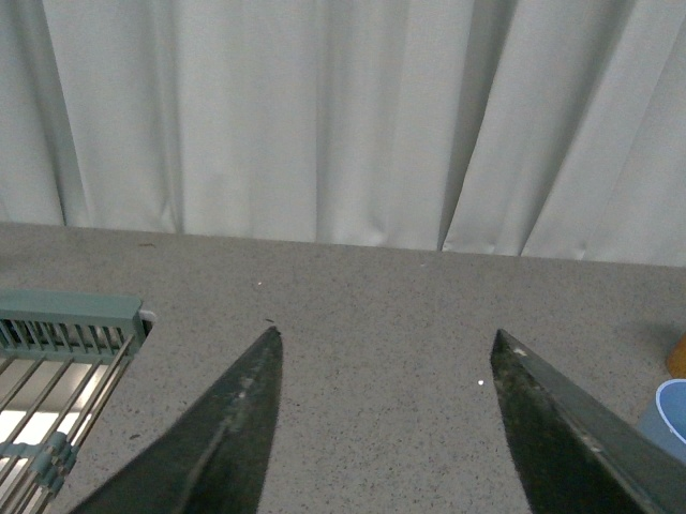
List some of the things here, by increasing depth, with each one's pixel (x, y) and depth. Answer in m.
green dish rack: [63, 354], 0.495 m
white curtain: [538, 127], 0.557 m

